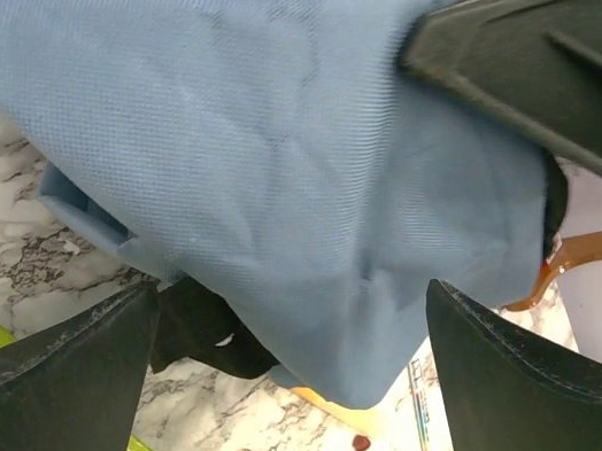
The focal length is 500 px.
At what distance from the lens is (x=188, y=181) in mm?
127

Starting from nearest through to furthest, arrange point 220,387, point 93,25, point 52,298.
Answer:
1. point 93,25
2. point 52,298
3. point 220,387

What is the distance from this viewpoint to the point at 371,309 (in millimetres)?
168

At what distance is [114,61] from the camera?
4.77 inches

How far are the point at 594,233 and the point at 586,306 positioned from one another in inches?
5.89

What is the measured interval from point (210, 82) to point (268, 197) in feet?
0.108

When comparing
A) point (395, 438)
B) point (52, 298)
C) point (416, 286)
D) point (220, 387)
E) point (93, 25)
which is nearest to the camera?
point (93, 25)

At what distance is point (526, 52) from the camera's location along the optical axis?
12.5 cm

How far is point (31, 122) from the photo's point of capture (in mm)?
120

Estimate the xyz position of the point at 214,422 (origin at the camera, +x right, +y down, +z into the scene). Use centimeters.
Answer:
(-5.4, 12.2, 30.8)

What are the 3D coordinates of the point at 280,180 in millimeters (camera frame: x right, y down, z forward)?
(-5, -12, 134)

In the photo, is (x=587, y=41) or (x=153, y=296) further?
(x=153, y=296)

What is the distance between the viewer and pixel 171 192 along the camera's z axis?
126 millimetres

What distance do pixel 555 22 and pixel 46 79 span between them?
126 mm

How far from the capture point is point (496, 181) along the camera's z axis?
15.7cm

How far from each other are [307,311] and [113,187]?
0.067 m

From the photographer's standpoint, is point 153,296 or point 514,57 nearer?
point 514,57

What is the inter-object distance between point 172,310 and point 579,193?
700 mm

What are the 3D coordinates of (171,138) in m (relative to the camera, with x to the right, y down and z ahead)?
(-0.032, -0.022, 0.124)

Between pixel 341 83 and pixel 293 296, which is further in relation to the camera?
pixel 293 296

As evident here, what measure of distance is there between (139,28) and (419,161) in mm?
84

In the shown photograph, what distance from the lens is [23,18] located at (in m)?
0.120

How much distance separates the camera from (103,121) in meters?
0.121
